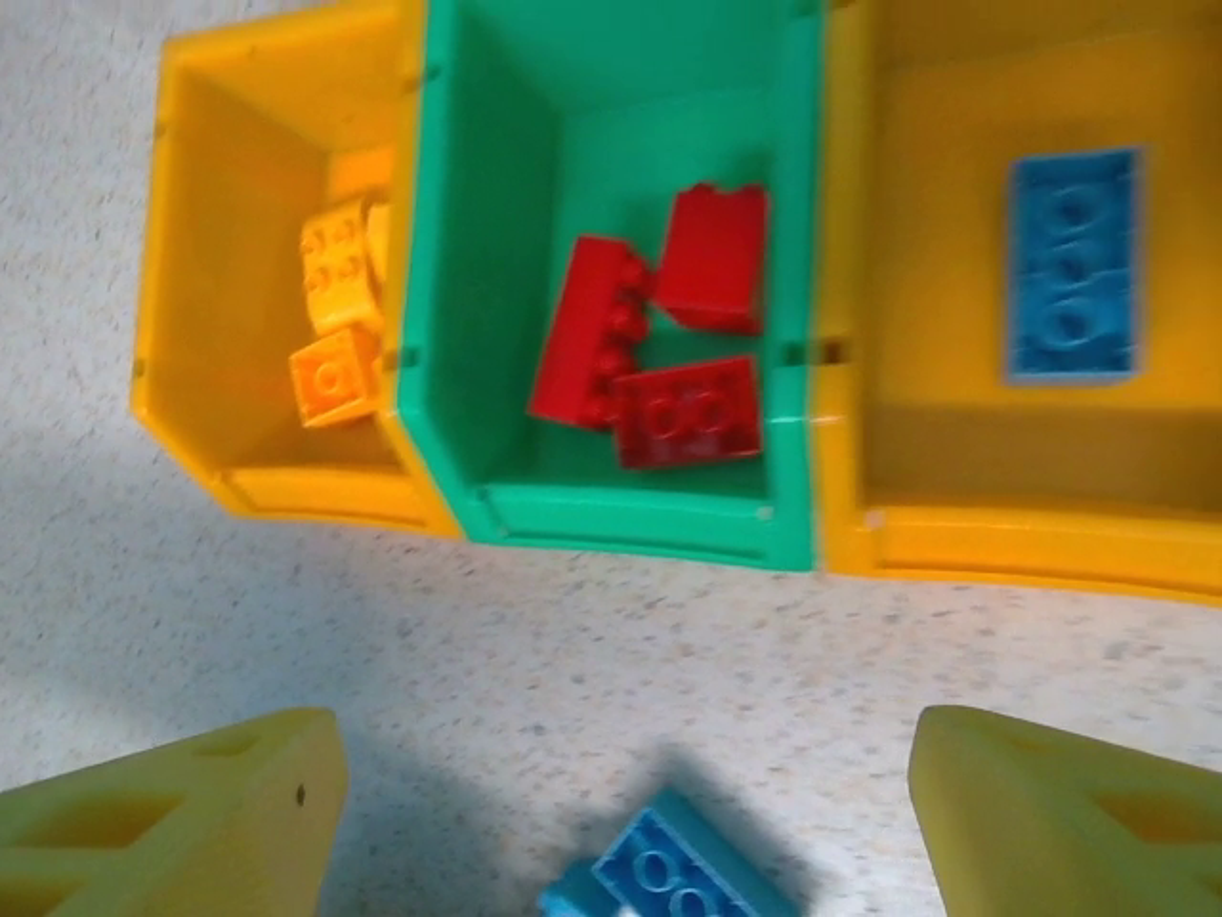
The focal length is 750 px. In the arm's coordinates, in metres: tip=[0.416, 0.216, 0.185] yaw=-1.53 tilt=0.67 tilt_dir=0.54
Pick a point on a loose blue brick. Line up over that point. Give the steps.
Loose blue brick: at (669, 879)
Going straight down, the gripper lands at: (807, 621)
Error right in the picture ≈ -0.045 m
Error up in the picture ≈ -0.082 m
Picture right, in the arm's axes = (cos(yaw), sin(yaw)) = (cos(-1.53), sin(-1.53)) = (0.041, -0.999)
Picture up, in the arm's axes = (-sin(yaw), cos(yaw)) = (0.999, 0.041)
Move = error right × picture right + error up × picture up = -0.045 × (0.041, -0.999) + (-0.082) × (0.999, 0.041) = (-0.084, 0.042) m
Goal = tip + move = (0.416, 0.216) + (-0.084, 0.042) = (0.332, 0.258) m
Length of the move = √((-0.084)² + 0.042²) = 0.094 m
Lined up already (within 0.02 m)? 0.094 ≥ 0.02, so no
